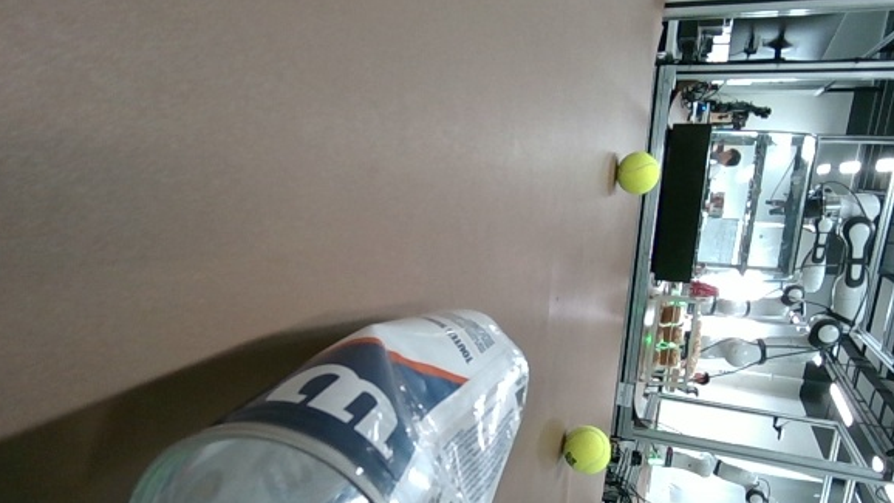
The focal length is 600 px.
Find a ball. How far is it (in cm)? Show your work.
Location: (585, 444)
Opposite edges: (586, 426), (586, 472)
Apparent span = 472 - 426 = 46 px
Real span ≈ 6.4 cm
Distance from the camera = focal length * real span / apparent span = 600 * 6.4 / 46 = 83.5 cm
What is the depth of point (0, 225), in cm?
12.9
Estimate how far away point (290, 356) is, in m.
0.23
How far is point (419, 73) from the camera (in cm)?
30.1
